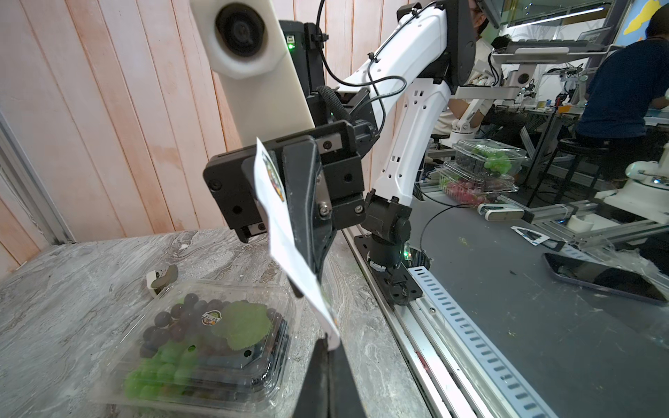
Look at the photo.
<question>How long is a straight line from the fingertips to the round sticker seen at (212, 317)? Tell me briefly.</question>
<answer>266 mm in a straight line.</answer>
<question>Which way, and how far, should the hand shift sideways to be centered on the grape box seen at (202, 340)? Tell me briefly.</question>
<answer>151 mm left, roughly.</answer>
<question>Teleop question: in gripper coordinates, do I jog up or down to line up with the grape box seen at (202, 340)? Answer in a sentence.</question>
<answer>The gripper should go down.</answer>
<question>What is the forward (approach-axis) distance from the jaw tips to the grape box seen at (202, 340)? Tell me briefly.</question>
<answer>125 mm along the approach axis.</answer>
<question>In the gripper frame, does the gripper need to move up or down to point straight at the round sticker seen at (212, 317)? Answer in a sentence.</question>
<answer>Move down.</answer>
